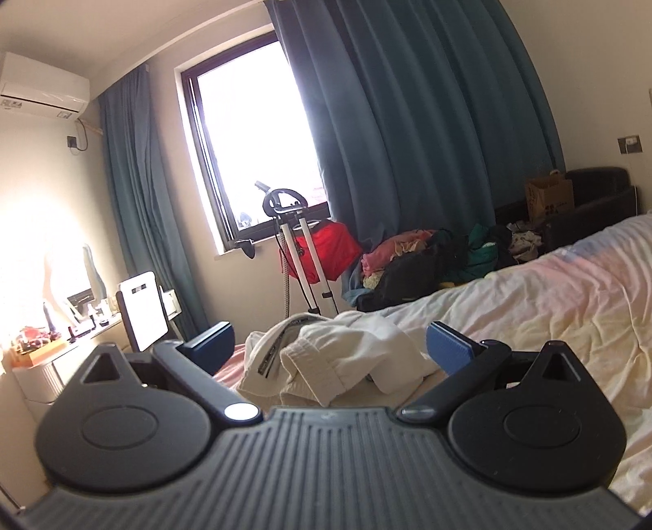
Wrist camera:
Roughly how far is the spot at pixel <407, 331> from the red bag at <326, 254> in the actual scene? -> 0.88 m
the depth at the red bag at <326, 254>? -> About 1.47 m from the camera.
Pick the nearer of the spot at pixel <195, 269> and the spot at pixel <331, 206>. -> The spot at pixel <331, 206> is nearer the lens.
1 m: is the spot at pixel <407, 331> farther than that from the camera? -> nope
